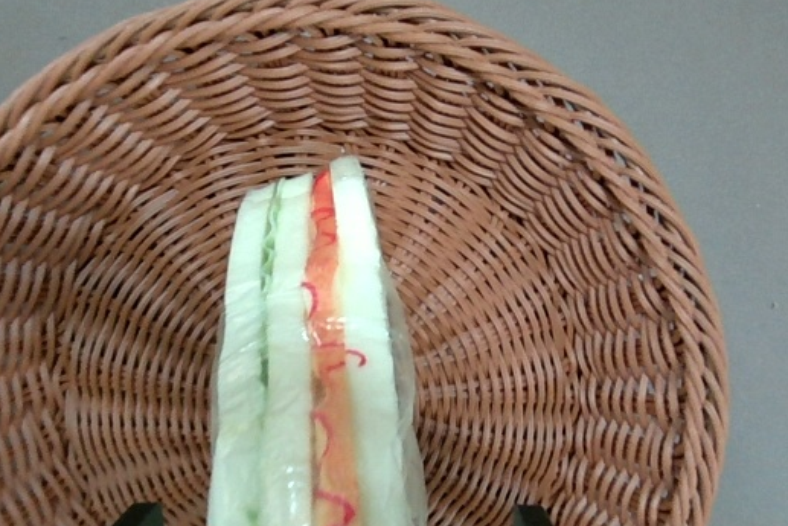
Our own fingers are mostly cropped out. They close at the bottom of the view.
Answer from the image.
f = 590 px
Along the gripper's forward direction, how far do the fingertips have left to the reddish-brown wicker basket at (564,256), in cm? 8.3 cm
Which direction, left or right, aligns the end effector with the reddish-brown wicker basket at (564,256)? Right
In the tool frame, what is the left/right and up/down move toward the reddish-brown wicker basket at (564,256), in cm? Right: 8.3 cm; up: 6.7 cm
